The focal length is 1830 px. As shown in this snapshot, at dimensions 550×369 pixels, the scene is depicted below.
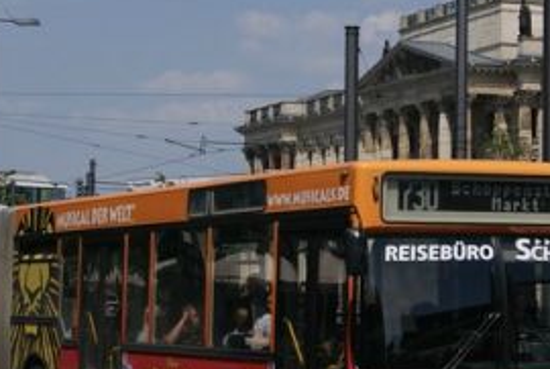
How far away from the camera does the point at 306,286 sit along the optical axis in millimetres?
14625

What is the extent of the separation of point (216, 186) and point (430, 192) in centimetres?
299

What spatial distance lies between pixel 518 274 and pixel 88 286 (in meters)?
6.67

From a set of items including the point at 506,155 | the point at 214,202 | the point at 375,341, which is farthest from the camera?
the point at 506,155

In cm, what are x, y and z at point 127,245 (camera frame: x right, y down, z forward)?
(-148, 61, 1837)

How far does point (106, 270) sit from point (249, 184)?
3.62 meters

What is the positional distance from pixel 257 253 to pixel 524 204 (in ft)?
7.90

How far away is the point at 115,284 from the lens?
18738 mm

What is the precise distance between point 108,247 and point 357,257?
5824 mm

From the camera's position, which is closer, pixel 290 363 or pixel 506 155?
pixel 290 363

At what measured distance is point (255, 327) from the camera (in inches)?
607

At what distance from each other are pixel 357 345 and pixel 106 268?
587 cm

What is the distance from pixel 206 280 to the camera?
1642cm

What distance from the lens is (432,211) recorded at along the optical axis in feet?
46.0

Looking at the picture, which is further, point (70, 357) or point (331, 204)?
point (70, 357)

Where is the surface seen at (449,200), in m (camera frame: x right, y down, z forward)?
(1.35, 0.13, 14.12)

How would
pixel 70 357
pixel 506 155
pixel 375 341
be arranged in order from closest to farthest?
pixel 375 341 → pixel 70 357 → pixel 506 155

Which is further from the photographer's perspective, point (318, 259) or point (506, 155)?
point (506, 155)

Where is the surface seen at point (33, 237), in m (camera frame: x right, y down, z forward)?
(-2.83, 0.62, 21.44)

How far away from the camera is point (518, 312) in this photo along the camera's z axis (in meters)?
14.0

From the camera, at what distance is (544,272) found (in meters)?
14.2

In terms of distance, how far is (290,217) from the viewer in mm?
14959

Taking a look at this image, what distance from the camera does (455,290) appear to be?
13837mm
